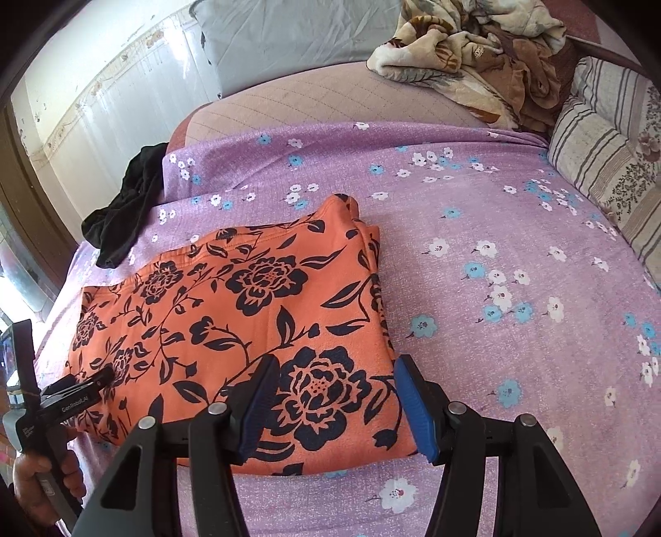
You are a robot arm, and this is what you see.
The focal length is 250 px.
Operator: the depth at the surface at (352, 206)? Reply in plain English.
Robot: 26.4 centimetres.
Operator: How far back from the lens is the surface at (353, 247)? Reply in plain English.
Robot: It's roughly 21.1 centimetres from the lens.
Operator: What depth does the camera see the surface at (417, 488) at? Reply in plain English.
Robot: About 11.7 centimetres.
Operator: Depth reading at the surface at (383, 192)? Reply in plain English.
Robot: 32.9 centimetres, roughly.
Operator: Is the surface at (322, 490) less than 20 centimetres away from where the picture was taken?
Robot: yep
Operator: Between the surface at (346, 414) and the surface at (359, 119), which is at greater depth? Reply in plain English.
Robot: The surface at (359, 119), I'd say.
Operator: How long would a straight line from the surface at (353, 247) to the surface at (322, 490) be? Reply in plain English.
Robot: About 18.8 centimetres, straight-line.
